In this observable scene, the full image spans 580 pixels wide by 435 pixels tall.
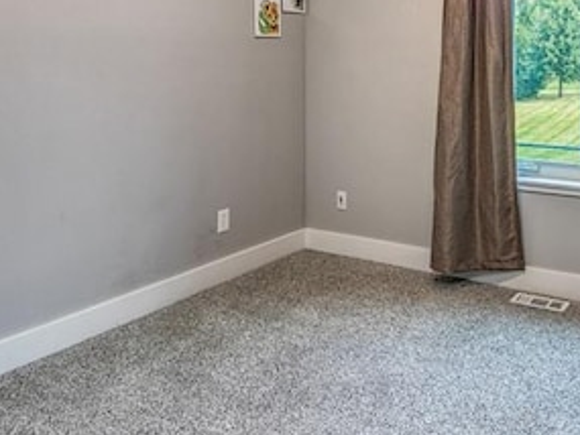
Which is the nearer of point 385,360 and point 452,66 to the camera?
point 385,360

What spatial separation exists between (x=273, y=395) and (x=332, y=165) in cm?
201

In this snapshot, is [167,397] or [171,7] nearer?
[167,397]

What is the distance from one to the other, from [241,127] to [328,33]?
0.85m

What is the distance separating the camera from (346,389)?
2630mm

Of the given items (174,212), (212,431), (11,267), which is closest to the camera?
(212,431)

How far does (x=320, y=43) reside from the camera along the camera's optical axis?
425 cm

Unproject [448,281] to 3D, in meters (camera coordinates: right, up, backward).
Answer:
(0.91, -0.37, -3.75)

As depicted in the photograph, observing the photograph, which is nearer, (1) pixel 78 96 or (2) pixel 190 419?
(2) pixel 190 419

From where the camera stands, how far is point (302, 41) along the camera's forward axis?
4.29 metres

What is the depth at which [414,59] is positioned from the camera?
3.83 meters

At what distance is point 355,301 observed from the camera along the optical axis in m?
3.56

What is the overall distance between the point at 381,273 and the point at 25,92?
2093 millimetres

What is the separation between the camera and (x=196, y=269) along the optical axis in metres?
3.83

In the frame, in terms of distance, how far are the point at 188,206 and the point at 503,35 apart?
191 centimetres

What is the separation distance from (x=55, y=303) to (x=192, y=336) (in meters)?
0.59

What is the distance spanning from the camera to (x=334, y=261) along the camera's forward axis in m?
4.26

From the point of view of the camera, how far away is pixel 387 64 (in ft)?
13.0

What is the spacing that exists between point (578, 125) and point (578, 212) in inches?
18.5

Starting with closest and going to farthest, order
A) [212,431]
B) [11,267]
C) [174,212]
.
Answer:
[212,431] < [11,267] < [174,212]

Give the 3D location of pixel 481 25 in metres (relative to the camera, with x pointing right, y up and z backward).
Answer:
(1.01, 1.02, -3.37)

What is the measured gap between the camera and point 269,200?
4.25 metres

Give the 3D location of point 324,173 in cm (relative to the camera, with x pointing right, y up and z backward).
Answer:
(24, 29, -439)
